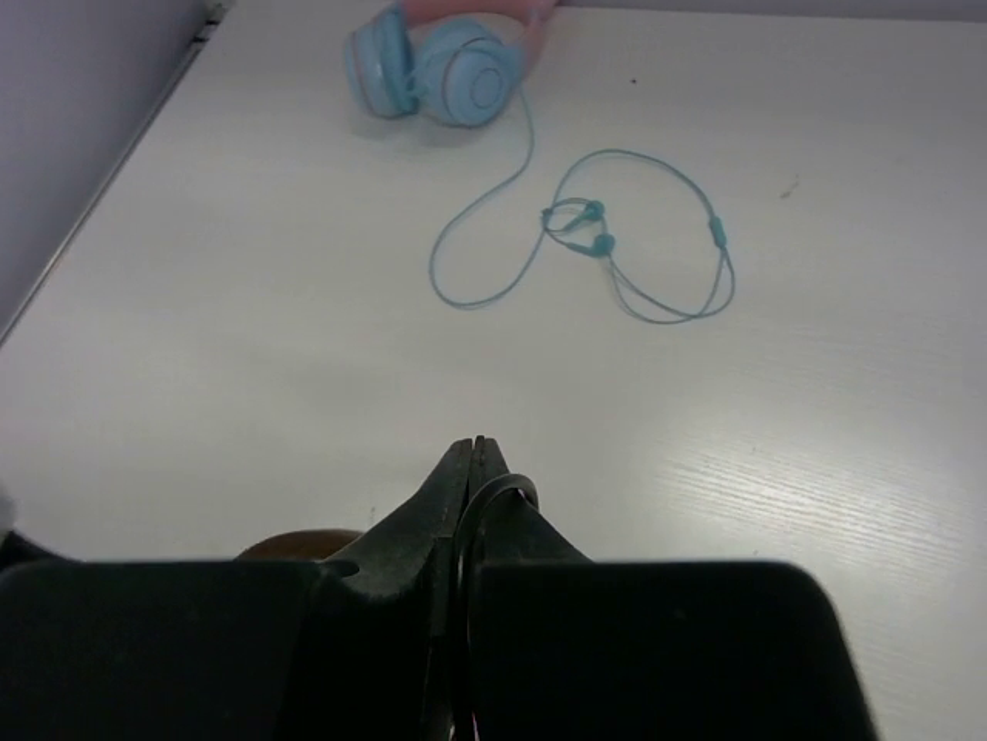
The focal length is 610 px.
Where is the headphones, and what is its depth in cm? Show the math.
Location: (464, 85)
Edge pixels: (344, 63), (534, 63)
Size in the image = 534 − 344 = 190 px
Real size ≈ 17.0 cm
Distance = focal length × real size ÷ size in the image = 610 × 17.0 ÷ 190 = 54.6 cm
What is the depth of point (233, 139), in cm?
61.9
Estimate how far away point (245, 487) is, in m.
0.455
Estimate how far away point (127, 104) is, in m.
0.699
